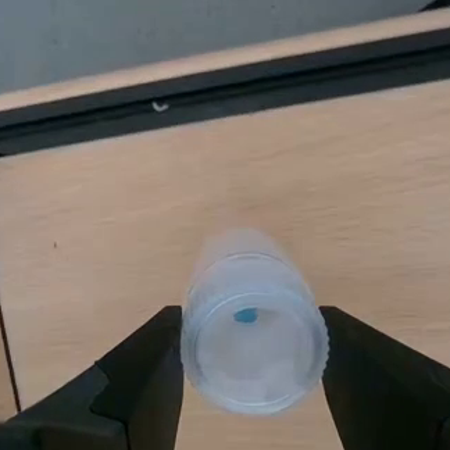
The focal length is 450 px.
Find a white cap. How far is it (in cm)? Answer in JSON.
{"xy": [254, 332], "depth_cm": 9.4}
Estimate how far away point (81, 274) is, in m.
0.151
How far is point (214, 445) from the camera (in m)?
0.155
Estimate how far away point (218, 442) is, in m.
0.154
